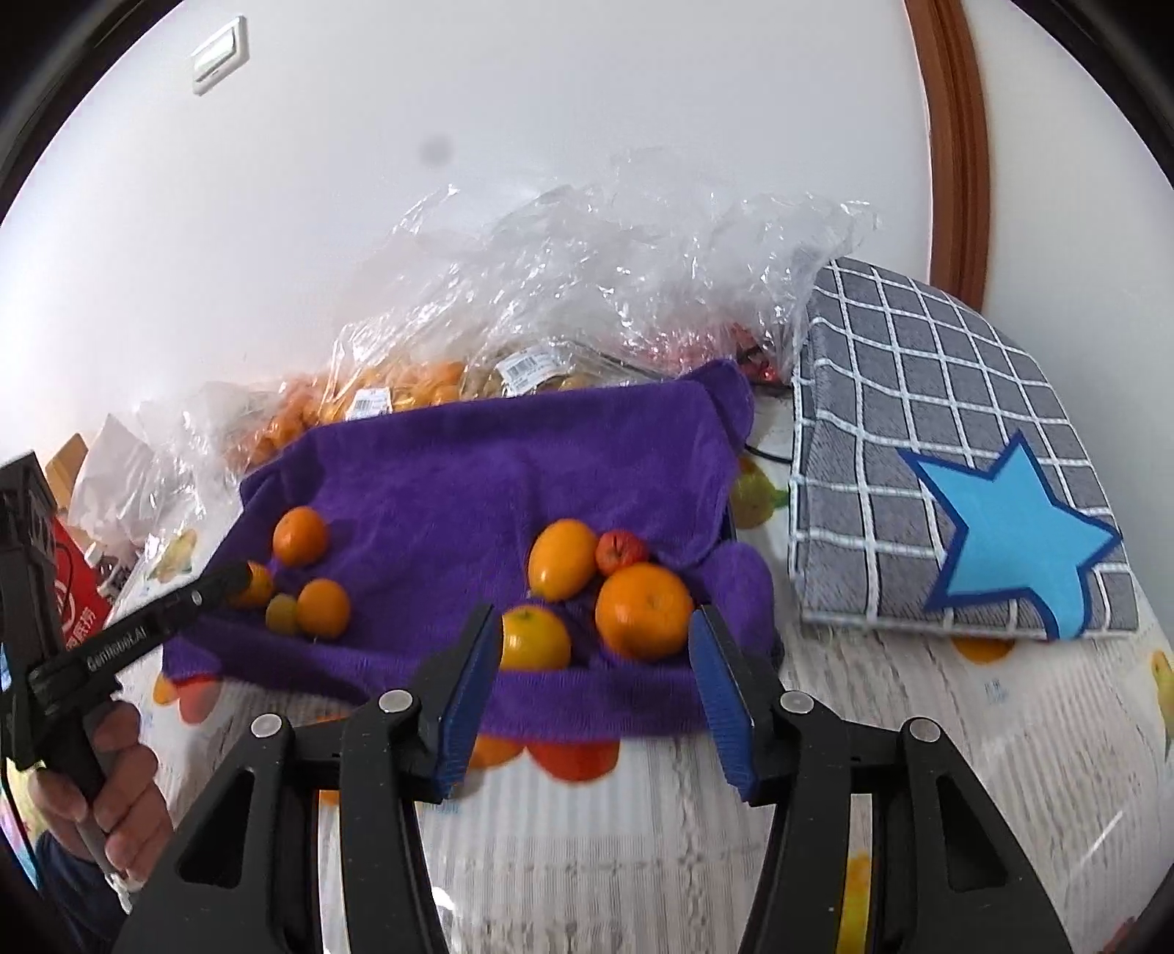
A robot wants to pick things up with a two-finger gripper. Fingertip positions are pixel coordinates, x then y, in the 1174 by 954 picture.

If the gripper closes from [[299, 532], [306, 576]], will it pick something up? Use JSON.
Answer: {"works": true}

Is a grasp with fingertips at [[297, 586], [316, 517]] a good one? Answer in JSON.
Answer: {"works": true}

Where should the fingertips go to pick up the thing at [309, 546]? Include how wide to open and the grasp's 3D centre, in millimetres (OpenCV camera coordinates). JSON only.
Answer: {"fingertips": [[309, 580], [324, 515]], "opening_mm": 61, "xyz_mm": [-187, 31, 261]}

